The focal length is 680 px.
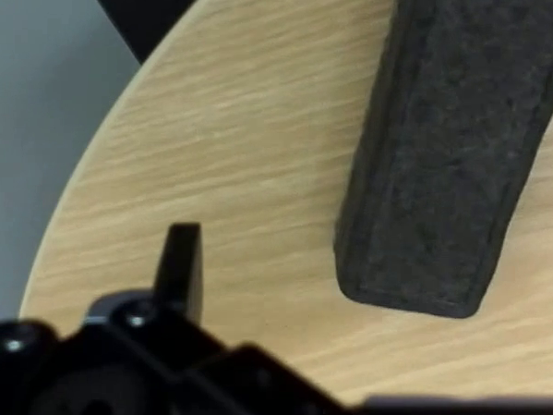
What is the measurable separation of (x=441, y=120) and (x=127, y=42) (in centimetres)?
80.8

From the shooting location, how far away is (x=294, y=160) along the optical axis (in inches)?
9.52

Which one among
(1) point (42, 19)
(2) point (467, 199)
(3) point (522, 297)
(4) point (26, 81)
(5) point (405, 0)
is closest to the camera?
(5) point (405, 0)

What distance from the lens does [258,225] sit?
257 millimetres

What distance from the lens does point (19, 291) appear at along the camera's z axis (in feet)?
1.73

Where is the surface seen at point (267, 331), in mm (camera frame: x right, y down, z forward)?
(-4, 51, 282)

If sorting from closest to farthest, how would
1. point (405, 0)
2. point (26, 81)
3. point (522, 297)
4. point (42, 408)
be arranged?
point (42, 408) → point (405, 0) → point (522, 297) → point (26, 81)

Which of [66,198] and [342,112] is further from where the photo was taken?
[66,198]

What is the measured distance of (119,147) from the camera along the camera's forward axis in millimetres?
244

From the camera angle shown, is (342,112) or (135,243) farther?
(135,243)

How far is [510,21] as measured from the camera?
0.608ft

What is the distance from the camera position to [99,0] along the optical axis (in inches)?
35.22

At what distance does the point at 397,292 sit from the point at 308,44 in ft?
0.29

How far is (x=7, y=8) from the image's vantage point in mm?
690

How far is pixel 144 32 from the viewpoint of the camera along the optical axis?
93.9cm

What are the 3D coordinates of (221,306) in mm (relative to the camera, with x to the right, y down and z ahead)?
(-23, 40, 277)

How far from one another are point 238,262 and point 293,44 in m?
0.09

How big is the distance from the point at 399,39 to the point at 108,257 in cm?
14.4

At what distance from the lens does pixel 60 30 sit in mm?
760

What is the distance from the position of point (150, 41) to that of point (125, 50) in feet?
0.17

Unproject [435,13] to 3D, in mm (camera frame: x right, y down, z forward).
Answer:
(44, -53, 185)

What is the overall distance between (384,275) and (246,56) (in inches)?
3.40

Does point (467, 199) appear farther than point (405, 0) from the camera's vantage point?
Yes
